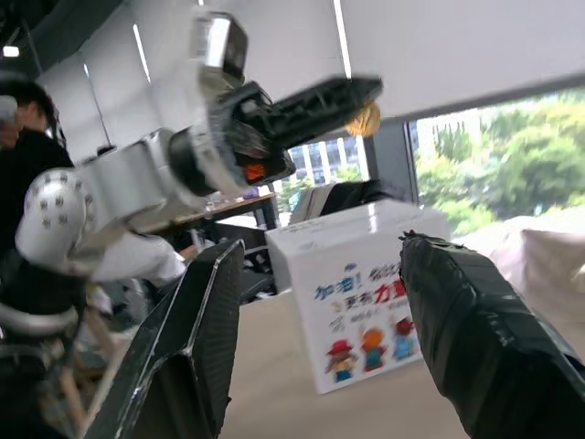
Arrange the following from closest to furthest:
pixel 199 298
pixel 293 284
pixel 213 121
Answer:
pixel 199 298 → pixel 213 121 → pixel 293 284

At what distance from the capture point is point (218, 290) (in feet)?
0.245

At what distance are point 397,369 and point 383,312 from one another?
0.194 feet

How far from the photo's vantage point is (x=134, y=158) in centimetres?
24.6

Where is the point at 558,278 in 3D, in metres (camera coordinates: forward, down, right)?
(0.397, 0.063, 0.300)

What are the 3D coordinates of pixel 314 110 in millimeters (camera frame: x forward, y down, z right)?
(222, -67, 17)

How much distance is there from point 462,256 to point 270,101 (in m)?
0.188

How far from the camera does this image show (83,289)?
0.297 m

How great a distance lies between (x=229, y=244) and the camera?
0.304 feet

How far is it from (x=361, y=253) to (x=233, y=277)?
0.247 meters

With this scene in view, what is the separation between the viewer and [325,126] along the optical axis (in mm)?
228

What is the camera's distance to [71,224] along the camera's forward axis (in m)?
0.250

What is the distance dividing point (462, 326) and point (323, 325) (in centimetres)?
26.5

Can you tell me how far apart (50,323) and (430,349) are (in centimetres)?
30.3

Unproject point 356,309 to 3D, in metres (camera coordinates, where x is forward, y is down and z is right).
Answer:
(0.322, 0.078, 0.061)

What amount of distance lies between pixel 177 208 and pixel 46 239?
0.092m

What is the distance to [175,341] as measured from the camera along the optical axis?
0.202 ft

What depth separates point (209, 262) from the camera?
0.262ft

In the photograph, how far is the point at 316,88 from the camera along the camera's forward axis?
0.730ft

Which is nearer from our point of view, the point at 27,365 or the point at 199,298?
the point at 199,298

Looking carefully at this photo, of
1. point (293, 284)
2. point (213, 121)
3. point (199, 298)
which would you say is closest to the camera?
point (199, 298)

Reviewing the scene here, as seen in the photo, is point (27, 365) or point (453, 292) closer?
point (453, 292)

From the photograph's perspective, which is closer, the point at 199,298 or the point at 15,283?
the point at 199,298
